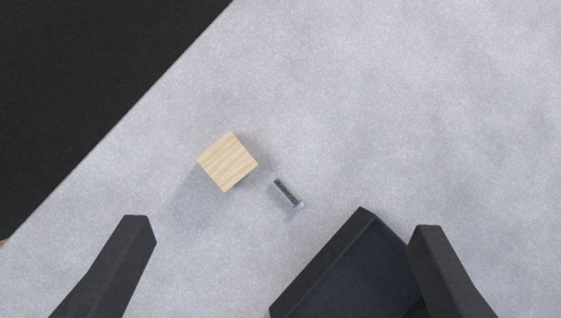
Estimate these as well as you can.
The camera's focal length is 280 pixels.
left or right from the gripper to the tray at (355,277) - right
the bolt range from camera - 24.8 centimetres
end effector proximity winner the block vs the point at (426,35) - the block
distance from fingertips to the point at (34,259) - 24.4 centimetres
